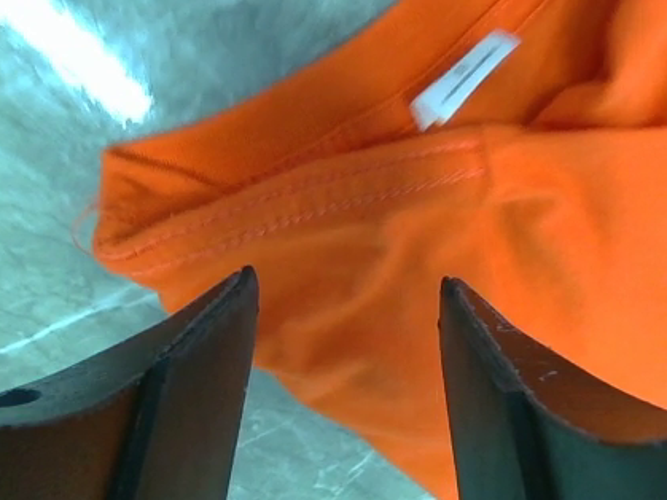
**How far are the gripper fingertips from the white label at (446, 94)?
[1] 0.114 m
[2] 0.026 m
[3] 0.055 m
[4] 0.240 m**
[3]

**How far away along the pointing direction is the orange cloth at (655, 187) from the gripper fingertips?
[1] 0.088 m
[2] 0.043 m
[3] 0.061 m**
[2]

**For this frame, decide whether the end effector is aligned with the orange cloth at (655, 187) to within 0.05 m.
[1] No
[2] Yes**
[1]

